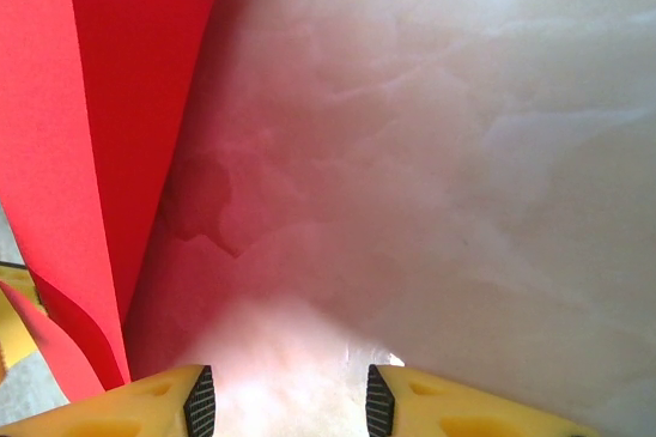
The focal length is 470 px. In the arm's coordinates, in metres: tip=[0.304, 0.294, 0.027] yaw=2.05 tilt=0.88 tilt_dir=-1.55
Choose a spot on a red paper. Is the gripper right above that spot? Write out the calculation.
Red paper: at (101, 30)
Spot straight below the gripper: (346, 363)
Gap right in the image ≈ -0.032 m
Gap up in the image ≈ 0.071 m
Image right, in the arm's axes = (cos(yaw), sin(yaw)) = (cos(2.05), sin(2.05)) = (-0.461, 0.887)
Image up, in the arm's axes = (-sin(yaw), cos(yaw)) = (-0.887, -0.461)
Move = gap right * image right + gap up * image up = -0.032 * (-0.461, 0.887) + 0.071 * (-0.887, -0.461) = (-0.048, -0.061) m
Goal = tip + move = (0.304, 0.294) + (-0.048, -0.061) = (0.256, 0.233) m
Length of the move = sqrt((-0.048)^2 + (-0.061)^2) = 0.078 m
Lined up (within 0.02 m)? 0.078 >= 0.02, so no
